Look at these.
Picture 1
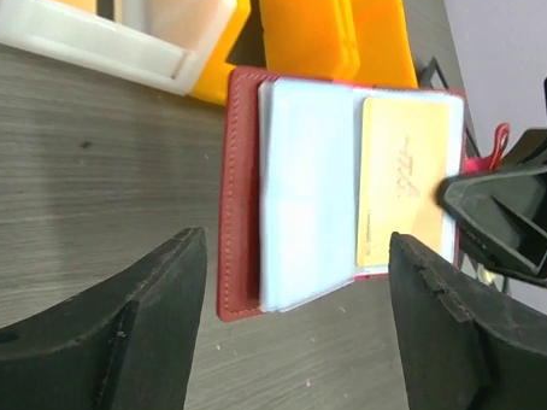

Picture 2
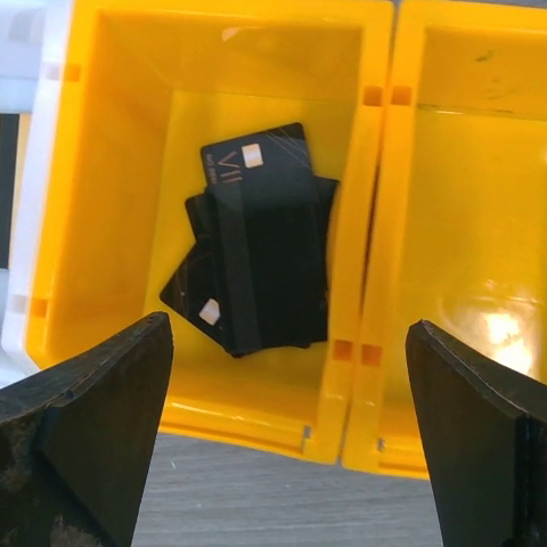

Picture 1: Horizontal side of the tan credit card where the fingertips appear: left
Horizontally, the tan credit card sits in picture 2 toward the left.
